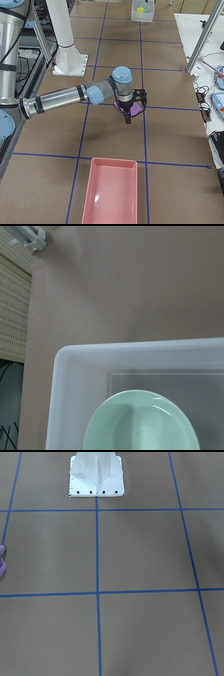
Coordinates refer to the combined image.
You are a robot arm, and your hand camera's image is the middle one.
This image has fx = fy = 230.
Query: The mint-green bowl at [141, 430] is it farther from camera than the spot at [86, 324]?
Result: No.
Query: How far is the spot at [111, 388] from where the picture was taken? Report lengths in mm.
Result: 295 mm.
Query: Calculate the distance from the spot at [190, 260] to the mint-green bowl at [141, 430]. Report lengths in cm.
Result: 22 cm.
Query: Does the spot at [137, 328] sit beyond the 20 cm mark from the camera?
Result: Yes.
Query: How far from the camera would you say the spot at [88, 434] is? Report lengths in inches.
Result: 10 in.
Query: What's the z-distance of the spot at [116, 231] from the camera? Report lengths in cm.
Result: 35 cm.
